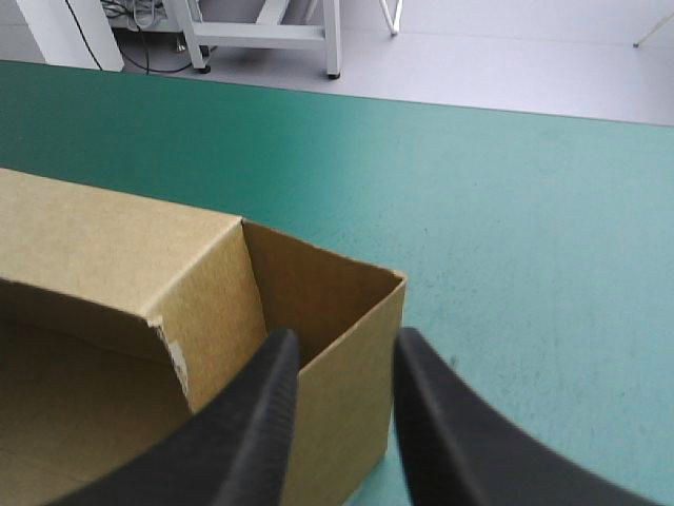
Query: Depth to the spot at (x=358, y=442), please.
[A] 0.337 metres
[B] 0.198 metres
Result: A
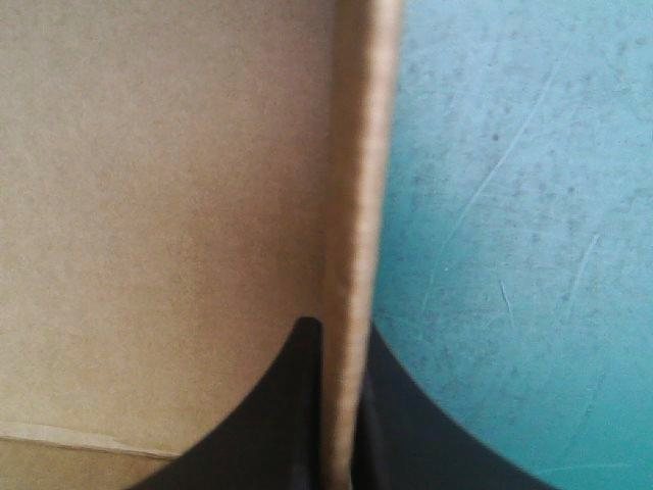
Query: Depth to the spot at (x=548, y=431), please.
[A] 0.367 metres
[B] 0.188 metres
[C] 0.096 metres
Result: B
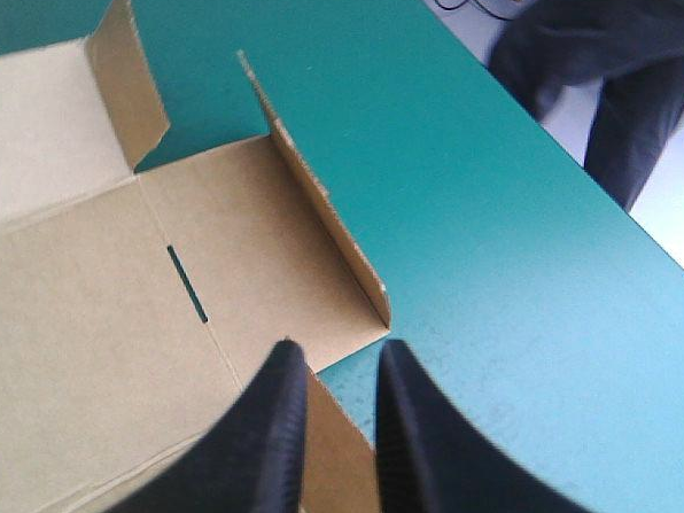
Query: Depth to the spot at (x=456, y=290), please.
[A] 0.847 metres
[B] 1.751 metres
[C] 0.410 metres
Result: C
